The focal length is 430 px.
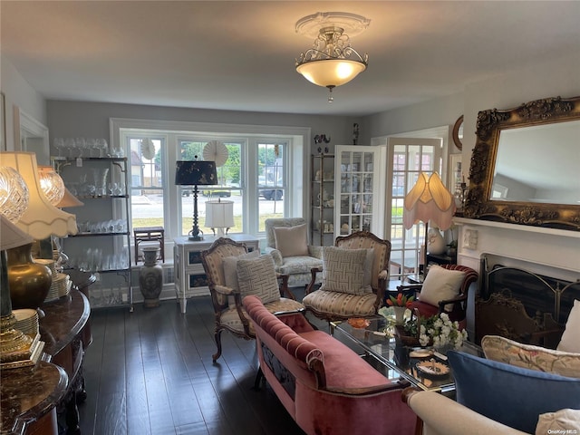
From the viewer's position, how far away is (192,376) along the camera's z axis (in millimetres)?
3340

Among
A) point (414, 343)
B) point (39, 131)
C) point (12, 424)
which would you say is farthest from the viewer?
point (39, 131)

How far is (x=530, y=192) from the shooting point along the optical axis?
3488mm

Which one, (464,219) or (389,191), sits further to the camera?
(389,191)

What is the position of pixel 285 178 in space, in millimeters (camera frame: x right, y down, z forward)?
(-78, -600, 6648)

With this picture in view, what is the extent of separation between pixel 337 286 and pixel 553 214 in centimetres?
190

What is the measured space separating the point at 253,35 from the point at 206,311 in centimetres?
332

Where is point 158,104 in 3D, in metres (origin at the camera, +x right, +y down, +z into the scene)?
(-1.63, -1.40, 5.28)

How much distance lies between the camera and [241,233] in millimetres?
6508

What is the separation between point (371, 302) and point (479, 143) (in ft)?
5.77

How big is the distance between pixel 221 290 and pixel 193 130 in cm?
286

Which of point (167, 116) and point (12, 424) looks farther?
point (167, 116)

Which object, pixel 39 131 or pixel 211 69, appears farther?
pixel 39 131

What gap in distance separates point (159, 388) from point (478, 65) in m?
3.49

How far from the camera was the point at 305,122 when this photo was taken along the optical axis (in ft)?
20.5

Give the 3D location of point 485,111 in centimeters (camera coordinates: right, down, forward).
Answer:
(176, -96, 386)

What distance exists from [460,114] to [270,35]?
2656 millimetres

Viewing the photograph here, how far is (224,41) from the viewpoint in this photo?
9.09 feet

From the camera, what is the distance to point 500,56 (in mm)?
3137

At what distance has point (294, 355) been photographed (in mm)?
2088

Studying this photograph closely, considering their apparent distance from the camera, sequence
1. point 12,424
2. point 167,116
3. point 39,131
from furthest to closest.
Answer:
1. point 167,116
2. point 39,131
3. point 12,424

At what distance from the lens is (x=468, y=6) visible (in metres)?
2.20

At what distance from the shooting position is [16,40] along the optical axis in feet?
9.06
